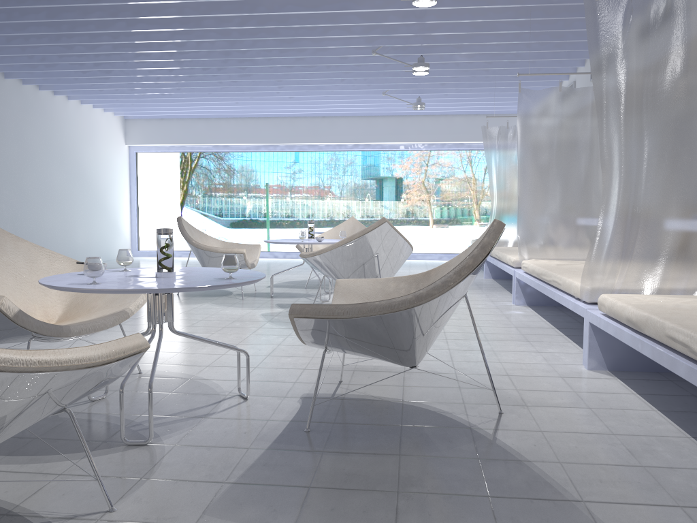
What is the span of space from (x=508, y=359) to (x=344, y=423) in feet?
4.42

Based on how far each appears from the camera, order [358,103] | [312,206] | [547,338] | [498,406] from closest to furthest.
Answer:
[498,406], [547,338], [358,103], [312,206]

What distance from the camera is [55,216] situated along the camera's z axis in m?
8.65

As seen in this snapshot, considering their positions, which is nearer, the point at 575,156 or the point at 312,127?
the point at 575,156

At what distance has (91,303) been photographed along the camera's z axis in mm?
2948

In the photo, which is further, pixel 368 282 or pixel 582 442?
pixel 368 282

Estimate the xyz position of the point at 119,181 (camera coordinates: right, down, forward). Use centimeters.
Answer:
(-399, -139, 1053)

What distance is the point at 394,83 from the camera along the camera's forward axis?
7728 millimetres

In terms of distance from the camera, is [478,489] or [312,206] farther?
[312,206]

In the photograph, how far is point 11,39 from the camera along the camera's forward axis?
6034mm

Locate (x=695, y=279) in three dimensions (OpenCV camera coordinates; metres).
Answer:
(1.74, 0.09, 3.03)

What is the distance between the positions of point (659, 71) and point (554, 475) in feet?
7.03

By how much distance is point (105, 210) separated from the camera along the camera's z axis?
33.0 ft

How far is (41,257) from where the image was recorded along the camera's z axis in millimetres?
2990

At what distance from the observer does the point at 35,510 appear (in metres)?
1.58

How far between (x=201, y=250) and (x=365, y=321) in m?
3.67

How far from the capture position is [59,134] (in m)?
8.73

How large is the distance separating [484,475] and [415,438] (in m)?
0.34

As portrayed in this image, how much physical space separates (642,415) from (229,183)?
35.7 feet

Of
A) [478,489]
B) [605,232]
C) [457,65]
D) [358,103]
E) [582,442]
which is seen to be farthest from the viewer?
[358,103]

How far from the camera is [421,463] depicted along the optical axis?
1.88m

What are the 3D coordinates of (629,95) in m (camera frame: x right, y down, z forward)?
(1.37, -0.81, 2.93)

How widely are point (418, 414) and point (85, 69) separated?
6442 mm
